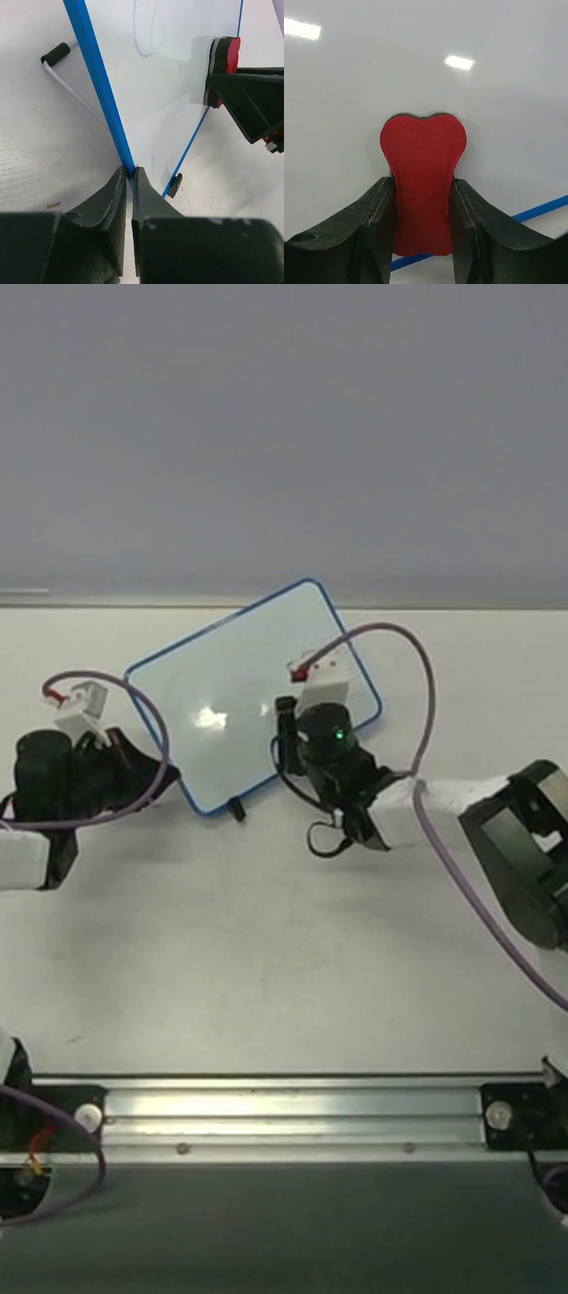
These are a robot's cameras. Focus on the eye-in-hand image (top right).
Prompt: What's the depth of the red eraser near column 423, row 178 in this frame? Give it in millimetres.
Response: 134 mm

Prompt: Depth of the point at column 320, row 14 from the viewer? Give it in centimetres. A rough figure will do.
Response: 14 cm

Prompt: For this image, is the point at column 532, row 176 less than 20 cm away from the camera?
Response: yes

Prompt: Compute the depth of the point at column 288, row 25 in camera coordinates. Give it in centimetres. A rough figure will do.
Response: 14 cm

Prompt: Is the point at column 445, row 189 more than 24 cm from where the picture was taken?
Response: no

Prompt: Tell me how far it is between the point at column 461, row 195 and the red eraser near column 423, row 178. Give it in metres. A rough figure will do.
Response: 0.03 m

